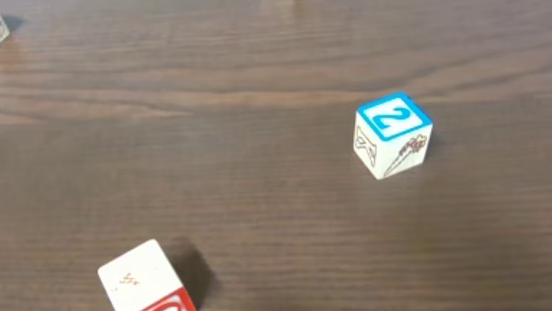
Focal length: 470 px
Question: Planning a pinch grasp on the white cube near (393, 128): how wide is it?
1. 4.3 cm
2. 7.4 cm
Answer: 1

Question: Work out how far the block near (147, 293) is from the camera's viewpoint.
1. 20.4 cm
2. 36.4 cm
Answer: 1

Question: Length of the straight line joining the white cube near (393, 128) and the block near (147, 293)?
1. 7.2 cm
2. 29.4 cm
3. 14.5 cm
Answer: 3

